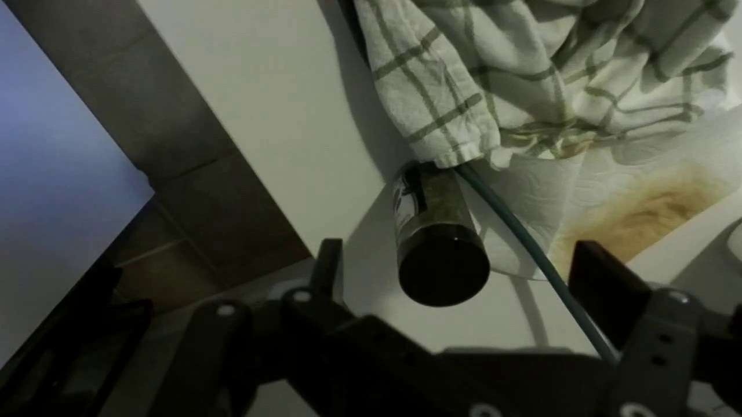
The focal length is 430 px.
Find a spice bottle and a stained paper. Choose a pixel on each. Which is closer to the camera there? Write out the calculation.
Spice bottle: at (437, 232), depth: about 20.7 cm
Stained paper: at (660, 208), depth: about 29.3 cm
Depths: 20.7 < 29.3
Closer: spice bottle
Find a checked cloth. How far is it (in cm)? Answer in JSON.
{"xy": [521, 75], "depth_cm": 20.4}
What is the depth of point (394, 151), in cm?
27.4
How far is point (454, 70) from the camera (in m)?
0.209
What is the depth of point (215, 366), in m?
0.088
